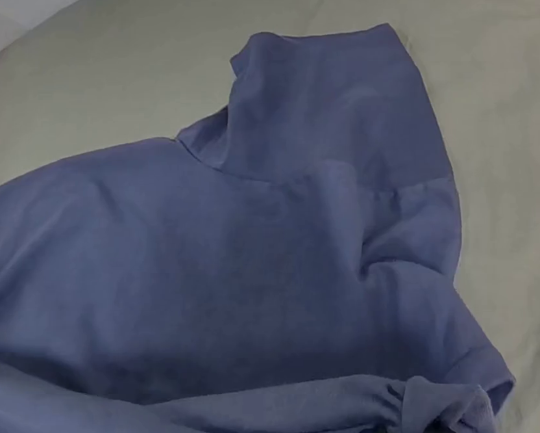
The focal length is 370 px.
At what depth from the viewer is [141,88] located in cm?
37.9

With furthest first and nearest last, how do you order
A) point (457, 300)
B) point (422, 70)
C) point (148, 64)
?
point (148, 64), point (422, 70), point (457, 300)

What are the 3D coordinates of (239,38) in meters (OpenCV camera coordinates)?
(-0.045, -0.190, 0.382)

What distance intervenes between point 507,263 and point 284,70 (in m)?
0.223

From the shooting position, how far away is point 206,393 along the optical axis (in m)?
0.180

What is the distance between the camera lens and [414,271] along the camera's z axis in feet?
0.568

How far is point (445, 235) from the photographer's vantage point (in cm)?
18.5

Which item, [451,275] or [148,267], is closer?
[451,275]

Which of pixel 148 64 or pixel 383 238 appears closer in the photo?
pixel 383 238

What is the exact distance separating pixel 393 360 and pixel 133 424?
0.446ft

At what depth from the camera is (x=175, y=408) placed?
6.49 inches

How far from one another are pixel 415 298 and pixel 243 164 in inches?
5.68

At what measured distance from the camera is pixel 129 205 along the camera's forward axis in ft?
0.882

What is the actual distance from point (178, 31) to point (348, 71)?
0.883ft

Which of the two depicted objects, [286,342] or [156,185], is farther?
[156,185]

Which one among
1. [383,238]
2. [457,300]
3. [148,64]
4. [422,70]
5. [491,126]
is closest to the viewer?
[457,300]

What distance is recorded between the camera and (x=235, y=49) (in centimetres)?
36.7

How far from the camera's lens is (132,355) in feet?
0.667

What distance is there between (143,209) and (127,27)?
0.402 metres

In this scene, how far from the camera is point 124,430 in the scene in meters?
0.163

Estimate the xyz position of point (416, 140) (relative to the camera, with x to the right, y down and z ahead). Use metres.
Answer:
(0.094, -0.053, 0.230)

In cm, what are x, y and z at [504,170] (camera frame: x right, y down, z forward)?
(15.0, -3.5, 20.7)

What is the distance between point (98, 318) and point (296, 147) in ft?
0.551
